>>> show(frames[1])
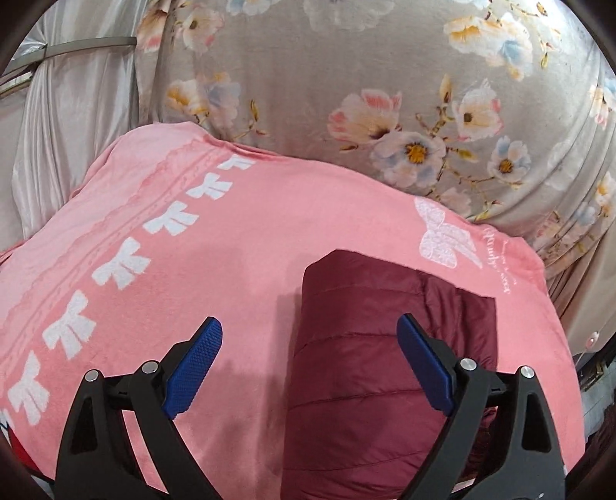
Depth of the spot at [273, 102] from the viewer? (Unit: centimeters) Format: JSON {"value_cm": 54.9}
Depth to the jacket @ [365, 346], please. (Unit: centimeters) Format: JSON {"value_cm": 18.8}
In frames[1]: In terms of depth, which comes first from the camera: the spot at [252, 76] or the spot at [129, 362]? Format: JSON {"value": "spot at [129, 362]"}
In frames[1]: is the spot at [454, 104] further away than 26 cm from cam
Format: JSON {"value": true}
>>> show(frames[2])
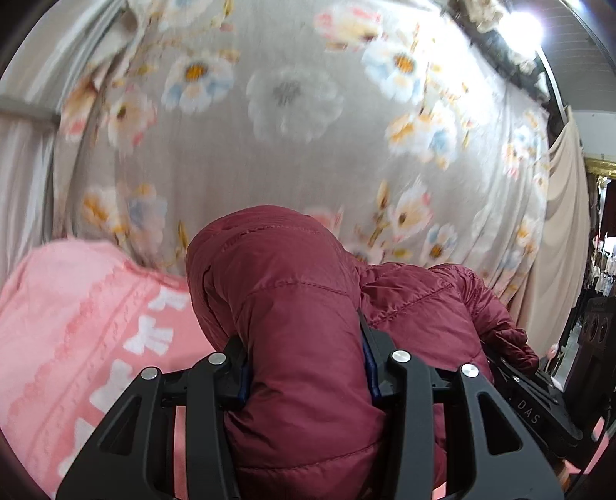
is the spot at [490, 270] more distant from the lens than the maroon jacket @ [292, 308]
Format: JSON {"value": true}
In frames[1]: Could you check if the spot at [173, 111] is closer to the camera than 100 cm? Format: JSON {"value": true}
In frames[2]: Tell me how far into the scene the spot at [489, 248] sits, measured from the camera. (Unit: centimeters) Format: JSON {"value_cm": 72.1}
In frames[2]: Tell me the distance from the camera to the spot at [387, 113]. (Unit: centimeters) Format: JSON {"value_cm": 49.5}
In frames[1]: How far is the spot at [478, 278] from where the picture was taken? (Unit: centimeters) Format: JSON {"value_cm": 46.4}
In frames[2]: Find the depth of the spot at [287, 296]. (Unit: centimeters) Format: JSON {"value_cm": 8.1}
